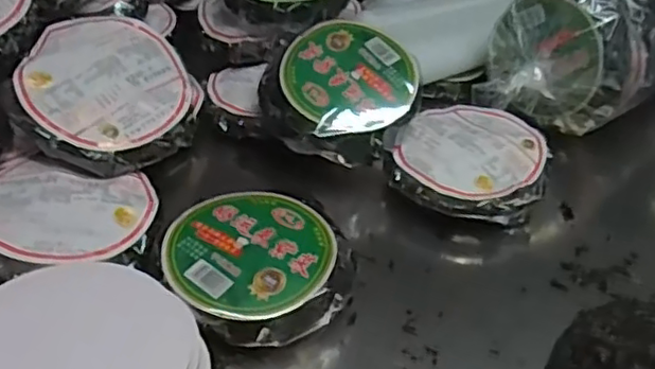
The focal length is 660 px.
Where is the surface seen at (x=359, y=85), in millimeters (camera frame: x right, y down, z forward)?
(32, -99, 654)

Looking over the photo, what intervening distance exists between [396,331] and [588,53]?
361mm

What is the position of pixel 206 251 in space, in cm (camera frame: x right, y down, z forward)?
(-9.7, 5.4, 52.5)

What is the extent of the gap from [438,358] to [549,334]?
3.86 inches

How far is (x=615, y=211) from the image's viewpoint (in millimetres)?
889

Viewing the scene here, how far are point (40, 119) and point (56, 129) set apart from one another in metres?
0.015

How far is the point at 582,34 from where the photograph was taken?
0.680m

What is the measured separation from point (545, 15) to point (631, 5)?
8.9 centimetres

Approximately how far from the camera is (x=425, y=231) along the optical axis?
656 mm

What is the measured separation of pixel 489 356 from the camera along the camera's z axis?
1.723 ft

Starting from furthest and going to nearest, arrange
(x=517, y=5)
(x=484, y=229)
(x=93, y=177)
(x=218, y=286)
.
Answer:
1. (x=517, y=5)
2. (x=484, y=229)
3. (x=93, y=177)
4. (x=218, y=286)

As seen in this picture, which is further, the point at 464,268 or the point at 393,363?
the point at 464,268

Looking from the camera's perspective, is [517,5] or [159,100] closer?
[159,100]

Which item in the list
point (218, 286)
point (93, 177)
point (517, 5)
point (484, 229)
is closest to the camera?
point (218, 286)

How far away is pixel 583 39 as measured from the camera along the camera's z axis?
0.680 metres

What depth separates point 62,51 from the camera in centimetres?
58.8

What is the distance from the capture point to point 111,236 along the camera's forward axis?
522 mm

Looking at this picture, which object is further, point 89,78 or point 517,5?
point 517,5

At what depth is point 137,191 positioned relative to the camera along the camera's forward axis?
1.863 feet

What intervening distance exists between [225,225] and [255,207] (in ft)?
0.120

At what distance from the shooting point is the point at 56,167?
1.872 feet

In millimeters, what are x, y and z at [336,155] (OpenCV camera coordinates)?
(9, -29, 647)

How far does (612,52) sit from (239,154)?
399 mm
